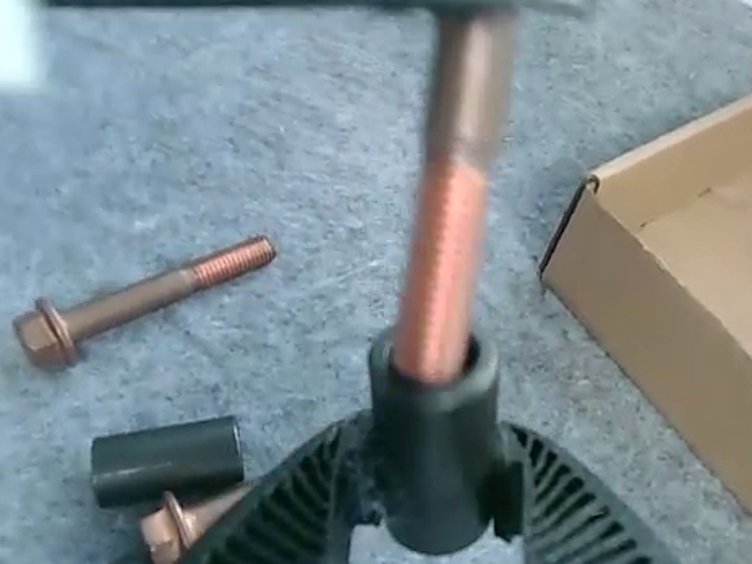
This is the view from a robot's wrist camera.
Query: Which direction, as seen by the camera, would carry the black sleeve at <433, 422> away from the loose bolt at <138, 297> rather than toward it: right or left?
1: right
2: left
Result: 1
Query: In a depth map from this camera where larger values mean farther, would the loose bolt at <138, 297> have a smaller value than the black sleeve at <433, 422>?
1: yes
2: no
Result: 2
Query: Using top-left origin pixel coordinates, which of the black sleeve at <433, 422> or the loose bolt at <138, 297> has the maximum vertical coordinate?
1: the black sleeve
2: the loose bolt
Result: 1
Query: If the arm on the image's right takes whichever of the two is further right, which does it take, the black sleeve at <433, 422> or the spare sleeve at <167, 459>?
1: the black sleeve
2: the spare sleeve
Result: 1
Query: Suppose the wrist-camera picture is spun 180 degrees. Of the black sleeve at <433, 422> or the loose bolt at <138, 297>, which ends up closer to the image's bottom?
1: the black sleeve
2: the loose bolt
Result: 2
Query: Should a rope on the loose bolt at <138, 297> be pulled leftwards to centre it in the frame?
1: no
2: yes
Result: 1
